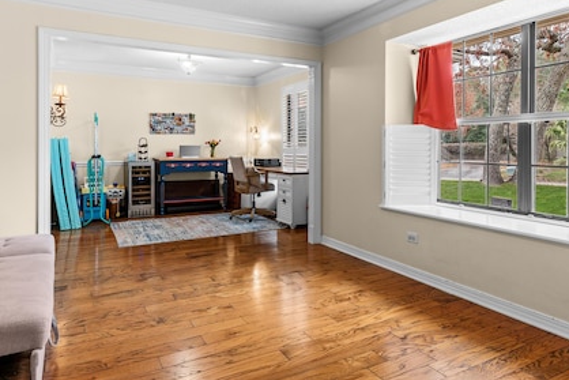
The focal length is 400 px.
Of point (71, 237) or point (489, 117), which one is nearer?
point (489, 117)

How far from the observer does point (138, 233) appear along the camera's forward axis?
17.8 feet

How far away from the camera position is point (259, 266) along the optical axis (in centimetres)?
399

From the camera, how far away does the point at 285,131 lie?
7.04 m

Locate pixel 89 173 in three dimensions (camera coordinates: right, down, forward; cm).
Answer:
(-303, -28, 645)

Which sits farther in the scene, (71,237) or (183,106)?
(183,106)

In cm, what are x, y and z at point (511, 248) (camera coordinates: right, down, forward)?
(156, 40, 273)

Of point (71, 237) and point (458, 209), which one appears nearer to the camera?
point (458, 209)

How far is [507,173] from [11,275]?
135 inches

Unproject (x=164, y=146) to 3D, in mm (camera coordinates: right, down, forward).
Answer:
(-2151, -808, 7329)

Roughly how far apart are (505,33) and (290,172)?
3603mm

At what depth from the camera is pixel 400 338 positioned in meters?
2.46

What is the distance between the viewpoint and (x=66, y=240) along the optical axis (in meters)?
5.12

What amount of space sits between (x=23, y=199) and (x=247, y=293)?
2005mm

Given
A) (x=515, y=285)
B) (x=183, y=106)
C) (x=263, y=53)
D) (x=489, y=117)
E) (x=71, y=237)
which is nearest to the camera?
(x=515, y=285)

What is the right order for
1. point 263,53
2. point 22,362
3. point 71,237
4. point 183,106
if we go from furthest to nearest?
1. point 183,106
2. point 71,237
3. point 263,53
4. point 22,362

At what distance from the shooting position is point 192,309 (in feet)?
9.70

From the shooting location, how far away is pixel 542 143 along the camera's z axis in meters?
2.93

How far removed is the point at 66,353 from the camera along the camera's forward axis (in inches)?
93.4

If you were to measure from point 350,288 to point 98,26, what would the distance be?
316 cm

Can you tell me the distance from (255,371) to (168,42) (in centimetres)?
307

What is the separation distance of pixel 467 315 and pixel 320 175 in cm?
243

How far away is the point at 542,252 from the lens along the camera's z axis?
2.53m
